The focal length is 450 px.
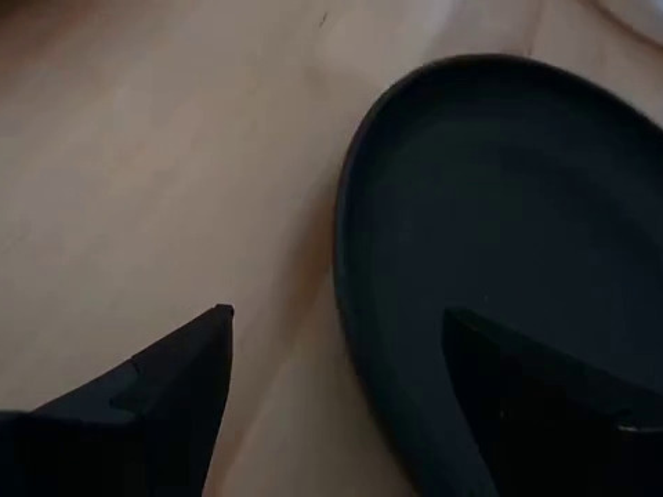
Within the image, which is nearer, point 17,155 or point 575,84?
point 17,155

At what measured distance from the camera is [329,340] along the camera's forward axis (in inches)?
5.70

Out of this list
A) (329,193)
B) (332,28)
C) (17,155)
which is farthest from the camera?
(332,28)

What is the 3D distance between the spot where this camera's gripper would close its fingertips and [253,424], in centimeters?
4.3

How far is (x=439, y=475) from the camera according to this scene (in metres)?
0.129

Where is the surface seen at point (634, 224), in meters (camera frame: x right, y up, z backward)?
(0.137, 0.011, -0.210)

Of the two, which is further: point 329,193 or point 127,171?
point 329,193

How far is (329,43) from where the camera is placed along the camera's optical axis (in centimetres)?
19.7

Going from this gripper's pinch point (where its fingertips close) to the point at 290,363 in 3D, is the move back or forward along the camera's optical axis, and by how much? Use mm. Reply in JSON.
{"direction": "forward", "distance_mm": 28}

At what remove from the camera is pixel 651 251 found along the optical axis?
207 millimetres

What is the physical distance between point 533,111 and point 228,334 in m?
0.177

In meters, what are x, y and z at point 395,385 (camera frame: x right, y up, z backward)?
(0.019, -0.042, -0.137)

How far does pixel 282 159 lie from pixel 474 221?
3.09 inches

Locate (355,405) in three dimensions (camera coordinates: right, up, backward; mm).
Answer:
(7, -49, -140)

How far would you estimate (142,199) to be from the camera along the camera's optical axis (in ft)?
0.456

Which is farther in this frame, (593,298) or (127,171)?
(593,298)

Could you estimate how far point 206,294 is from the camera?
0.136 meters

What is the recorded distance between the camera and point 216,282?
0.138m

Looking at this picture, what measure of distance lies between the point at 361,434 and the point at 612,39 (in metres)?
0.299

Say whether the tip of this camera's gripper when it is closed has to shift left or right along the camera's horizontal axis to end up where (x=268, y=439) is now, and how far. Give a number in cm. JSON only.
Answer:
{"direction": "left", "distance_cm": 2.1}

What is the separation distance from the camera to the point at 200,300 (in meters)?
0.134

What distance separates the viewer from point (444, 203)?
0.176 meters

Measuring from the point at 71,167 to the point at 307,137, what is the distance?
8.4cm

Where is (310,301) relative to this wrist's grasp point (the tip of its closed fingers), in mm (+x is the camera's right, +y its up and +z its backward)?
(-11, 3, -38)

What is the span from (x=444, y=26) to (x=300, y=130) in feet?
0.373

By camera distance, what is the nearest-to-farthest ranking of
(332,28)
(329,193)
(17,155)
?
1. (17,155)
2. (329,193)
3. (332,28)

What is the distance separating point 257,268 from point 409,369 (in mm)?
58
